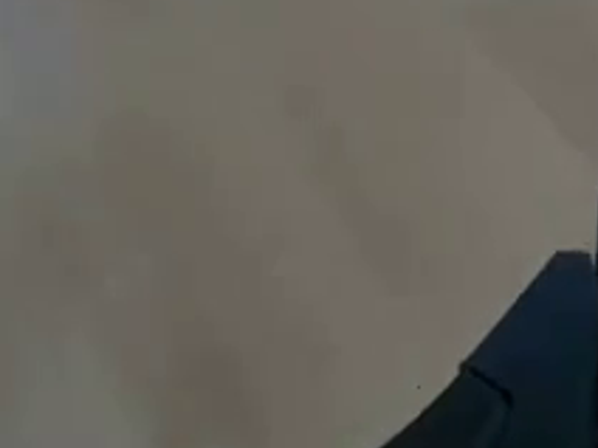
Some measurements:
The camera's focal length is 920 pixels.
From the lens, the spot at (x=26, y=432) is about 16.2cm away.
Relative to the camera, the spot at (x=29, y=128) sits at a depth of 20.2cm.
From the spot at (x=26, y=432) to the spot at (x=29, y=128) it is 6.7cm.
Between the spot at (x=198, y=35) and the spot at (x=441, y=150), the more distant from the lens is the spot at (x=198, y=35).
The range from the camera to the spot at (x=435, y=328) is 15.2cm.
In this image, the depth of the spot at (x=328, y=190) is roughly 17.4cm.
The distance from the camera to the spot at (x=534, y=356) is 7.5cm.
